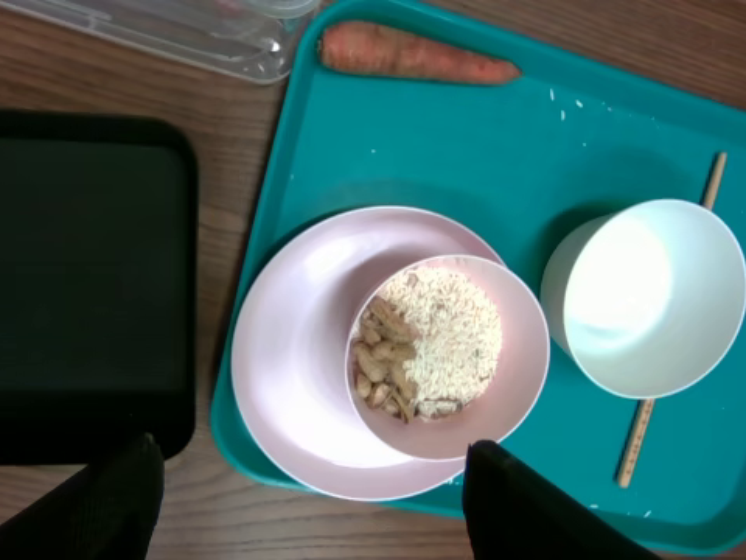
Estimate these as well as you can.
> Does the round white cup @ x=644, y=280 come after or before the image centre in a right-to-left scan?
before
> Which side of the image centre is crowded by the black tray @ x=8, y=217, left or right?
left
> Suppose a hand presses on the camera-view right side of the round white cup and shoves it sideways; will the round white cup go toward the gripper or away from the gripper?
toward the gripper
